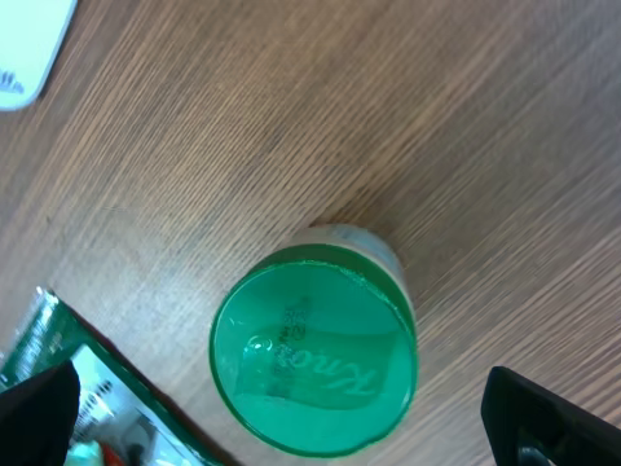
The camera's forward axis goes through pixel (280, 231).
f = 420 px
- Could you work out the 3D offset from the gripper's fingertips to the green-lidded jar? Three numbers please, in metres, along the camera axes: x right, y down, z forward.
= (0.010, -0.003, 0.029)
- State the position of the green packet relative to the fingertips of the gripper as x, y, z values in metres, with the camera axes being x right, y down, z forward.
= (-0.085, 0.072, 0.144)
